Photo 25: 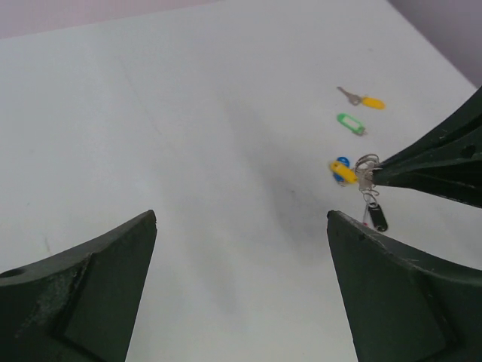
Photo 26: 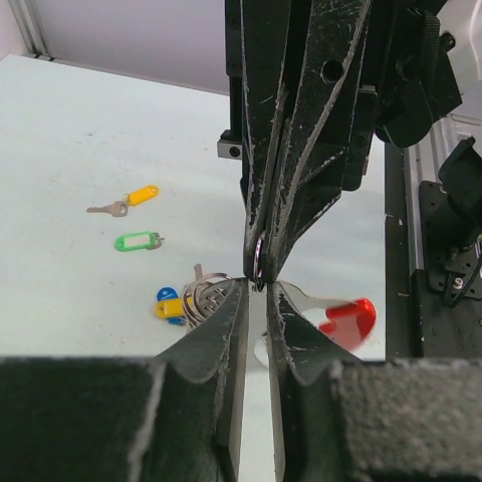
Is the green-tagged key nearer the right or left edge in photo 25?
right

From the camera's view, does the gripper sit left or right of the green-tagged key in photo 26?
right

